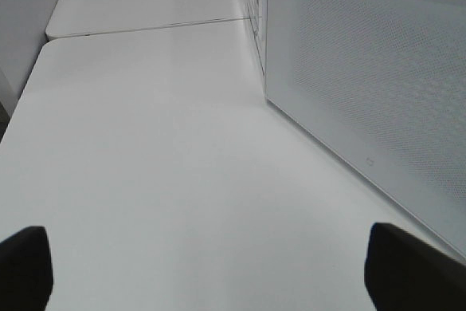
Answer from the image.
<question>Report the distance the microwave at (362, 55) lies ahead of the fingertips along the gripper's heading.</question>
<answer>10.1 inches</answer>
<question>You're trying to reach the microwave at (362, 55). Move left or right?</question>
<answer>Right</answer>
